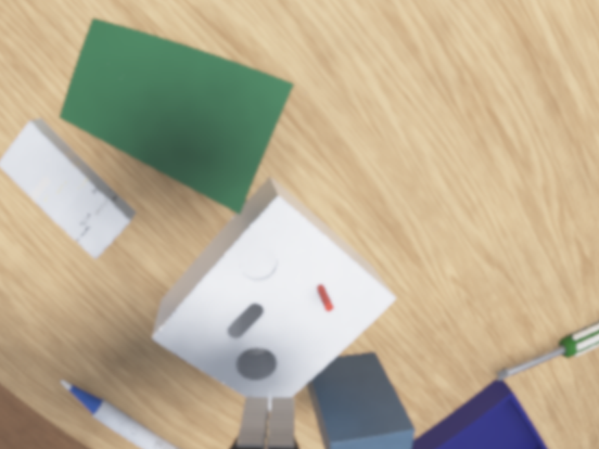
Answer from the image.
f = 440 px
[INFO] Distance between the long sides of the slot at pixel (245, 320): 1 cm
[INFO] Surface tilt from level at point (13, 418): 0 degrees
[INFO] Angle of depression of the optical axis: 69 degrees
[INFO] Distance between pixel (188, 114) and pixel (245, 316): 12 cm
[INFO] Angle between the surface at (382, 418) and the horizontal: 90 degrees
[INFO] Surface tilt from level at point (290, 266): 0 degrees
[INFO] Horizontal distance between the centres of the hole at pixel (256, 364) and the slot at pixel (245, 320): 3 cm
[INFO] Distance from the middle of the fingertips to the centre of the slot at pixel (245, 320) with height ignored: 1 cm
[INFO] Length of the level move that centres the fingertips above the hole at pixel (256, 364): 4 cm
